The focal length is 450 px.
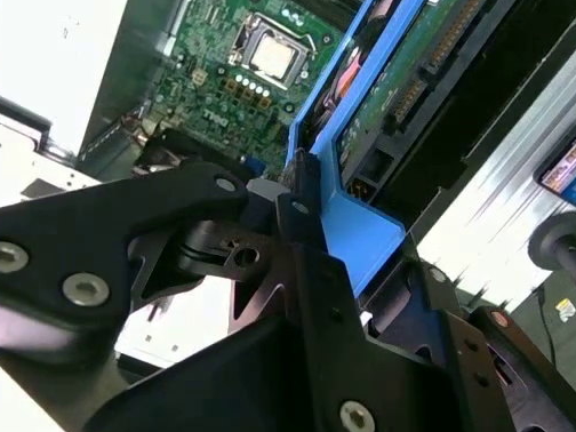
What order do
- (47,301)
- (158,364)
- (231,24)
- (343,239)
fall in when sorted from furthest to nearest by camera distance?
(158,364) > (231,24) > (343,239) > (47,301)

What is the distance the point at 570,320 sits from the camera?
167.6cm

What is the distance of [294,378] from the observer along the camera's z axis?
0.071 m

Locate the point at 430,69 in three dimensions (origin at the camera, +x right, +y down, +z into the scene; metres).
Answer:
(0.038, -0.039, 0.118)

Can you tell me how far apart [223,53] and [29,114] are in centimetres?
18.3

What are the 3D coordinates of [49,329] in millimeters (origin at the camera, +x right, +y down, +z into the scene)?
(-33, 16, 63)

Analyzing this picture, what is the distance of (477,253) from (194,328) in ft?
1.288

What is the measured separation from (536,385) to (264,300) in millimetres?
64

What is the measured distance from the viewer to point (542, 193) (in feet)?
1.660

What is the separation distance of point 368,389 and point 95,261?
0.158ft

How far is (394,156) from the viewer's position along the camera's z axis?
127mm

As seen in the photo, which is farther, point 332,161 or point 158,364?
point 158,364

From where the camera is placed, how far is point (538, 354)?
10.7 cm

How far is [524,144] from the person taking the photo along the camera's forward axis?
481mm

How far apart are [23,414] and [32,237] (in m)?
0.026

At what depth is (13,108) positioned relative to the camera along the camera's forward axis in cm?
33.1

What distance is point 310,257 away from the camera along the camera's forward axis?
0.307 ft

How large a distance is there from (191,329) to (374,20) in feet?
1.742

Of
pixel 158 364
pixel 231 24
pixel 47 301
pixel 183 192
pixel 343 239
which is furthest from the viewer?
pixel 158 364

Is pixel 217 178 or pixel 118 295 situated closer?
pixel 118 295

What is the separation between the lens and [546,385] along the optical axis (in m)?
0.095

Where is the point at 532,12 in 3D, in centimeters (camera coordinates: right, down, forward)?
(5.9, -4.9, 10.7)

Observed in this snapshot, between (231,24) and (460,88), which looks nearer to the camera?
(460,88)
